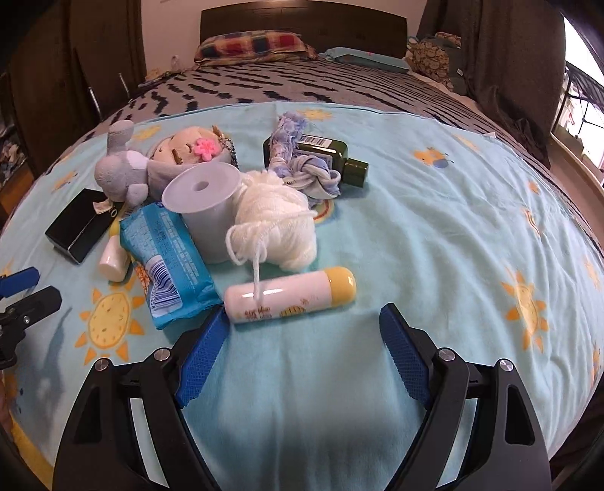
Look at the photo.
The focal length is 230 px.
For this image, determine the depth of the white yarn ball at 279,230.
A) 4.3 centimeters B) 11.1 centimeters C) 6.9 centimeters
B

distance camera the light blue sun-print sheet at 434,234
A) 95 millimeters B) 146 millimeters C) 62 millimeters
B

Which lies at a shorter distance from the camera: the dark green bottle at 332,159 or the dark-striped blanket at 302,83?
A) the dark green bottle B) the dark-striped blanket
A

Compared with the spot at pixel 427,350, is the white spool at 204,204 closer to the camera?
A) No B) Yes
A

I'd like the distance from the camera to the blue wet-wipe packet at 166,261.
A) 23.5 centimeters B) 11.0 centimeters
B

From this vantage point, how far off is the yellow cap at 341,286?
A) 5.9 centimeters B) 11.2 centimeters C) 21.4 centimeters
B

